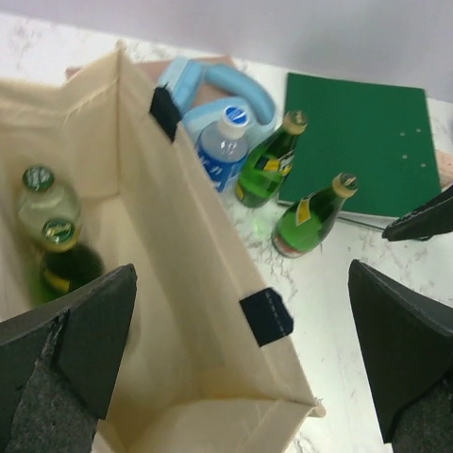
- If a sheet slid horizontally across the camera's lens and covered the green-capped bottle @ column 71, row 264 before the green bottle @ column 308, row 221, which side did it come in from, left or right?
- Left
- Suppose the picture is drawn on a screen starting at its bottom row. Which shows up first, the green bottle @ column 308, row 221 or the gold cap @ column 294, row 120?
- The green bottle
- Slicing the image top to bottom at a point between the gold cap @ column 294, row 120 and the green-capped bottle @ column 71, row 264, would the gold cap @ column 294, row 120 be in the right or left half?
- Right
- If the image gets a direction arrow showing which way the gold cap @ column 294, row 120 must move to reach the gripper, does it point left or right?
- Left
